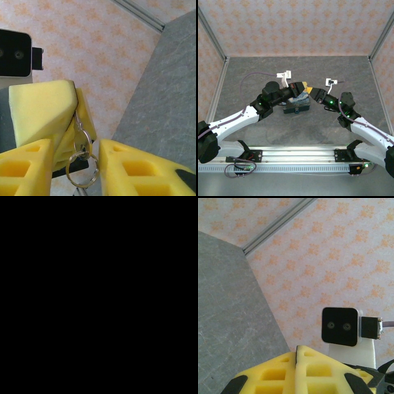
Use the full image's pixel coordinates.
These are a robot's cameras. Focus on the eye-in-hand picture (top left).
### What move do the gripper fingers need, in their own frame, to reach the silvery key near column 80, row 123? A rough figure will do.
Right by 0.00 metres, up by 0.01 metres, forward by 0.01 metres

